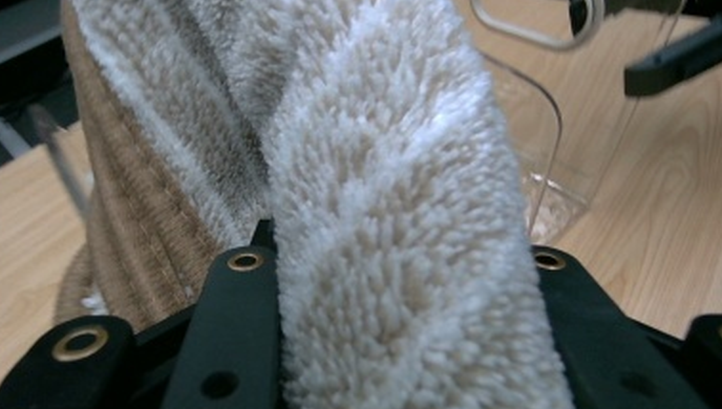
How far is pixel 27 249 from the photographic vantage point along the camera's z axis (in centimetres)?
29.7

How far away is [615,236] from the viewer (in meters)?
0.26

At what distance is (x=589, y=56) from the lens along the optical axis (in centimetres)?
40.4

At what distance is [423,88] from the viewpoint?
0.07 metres

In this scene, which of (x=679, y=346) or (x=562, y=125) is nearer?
(x=679, y=346)

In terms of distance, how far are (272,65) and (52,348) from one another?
0.206 ft

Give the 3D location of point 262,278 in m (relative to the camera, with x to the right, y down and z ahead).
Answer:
(-0.019, 0.014, 0.079)

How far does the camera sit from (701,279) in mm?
236

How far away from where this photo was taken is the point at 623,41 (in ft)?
1.37

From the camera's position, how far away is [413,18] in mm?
74

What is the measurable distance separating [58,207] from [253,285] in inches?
13.28

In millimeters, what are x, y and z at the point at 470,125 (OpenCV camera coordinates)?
(18, -13, 69)

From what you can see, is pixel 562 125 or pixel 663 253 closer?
pixel 663 253

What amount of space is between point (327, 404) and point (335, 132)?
4.3 cm

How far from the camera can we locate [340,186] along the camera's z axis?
0.227 feet

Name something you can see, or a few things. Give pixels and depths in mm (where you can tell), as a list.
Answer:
- cloth (400, 245): 63 mm
- clear wall (543, 142)

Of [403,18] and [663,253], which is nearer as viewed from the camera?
[403,18]

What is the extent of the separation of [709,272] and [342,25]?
0.880ft
